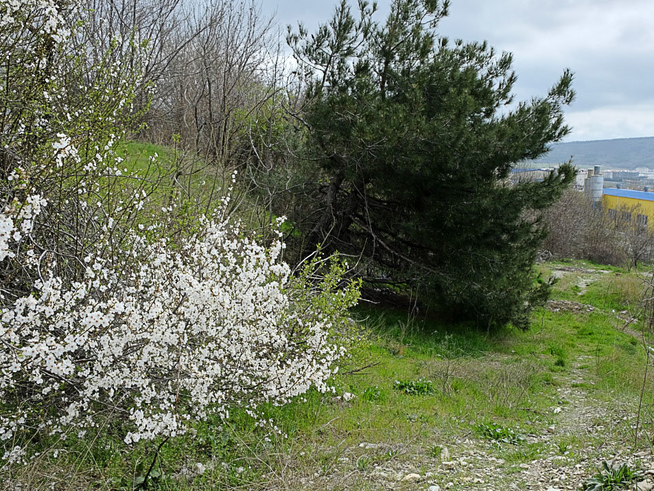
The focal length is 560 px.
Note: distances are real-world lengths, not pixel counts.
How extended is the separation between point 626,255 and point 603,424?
59.1 ft

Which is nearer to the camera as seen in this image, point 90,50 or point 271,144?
point 271,144

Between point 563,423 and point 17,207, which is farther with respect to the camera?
point 563,423

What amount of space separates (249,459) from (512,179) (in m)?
8.52

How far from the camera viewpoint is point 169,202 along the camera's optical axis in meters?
5.57

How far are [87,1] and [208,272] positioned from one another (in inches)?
319

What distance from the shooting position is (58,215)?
151 inches

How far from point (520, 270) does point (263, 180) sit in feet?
15.2

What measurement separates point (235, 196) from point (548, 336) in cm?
625

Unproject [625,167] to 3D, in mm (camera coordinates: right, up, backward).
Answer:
(19010, 4986, -34706)

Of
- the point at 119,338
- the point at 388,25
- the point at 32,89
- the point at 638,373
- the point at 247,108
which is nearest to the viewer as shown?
the point at 119,338

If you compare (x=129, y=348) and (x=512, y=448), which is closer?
(x=129, y=348)

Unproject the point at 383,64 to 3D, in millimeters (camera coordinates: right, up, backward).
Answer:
(911, 2911, -9002)

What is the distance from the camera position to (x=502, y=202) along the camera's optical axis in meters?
8.25

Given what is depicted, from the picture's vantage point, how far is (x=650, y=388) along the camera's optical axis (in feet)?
19.6

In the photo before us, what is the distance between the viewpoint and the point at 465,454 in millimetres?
4283

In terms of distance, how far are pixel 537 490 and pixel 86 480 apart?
277cm

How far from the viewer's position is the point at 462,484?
3.71 m

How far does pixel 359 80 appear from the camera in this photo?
880cm

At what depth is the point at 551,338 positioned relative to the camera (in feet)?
32.4

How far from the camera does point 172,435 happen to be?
3.29m

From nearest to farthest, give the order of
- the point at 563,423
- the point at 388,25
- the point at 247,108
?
the point at 563,423, the point at 388,25, the point at 247,108

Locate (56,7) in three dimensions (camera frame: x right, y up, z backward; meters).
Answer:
(-1.76, 1.55, -3.76)
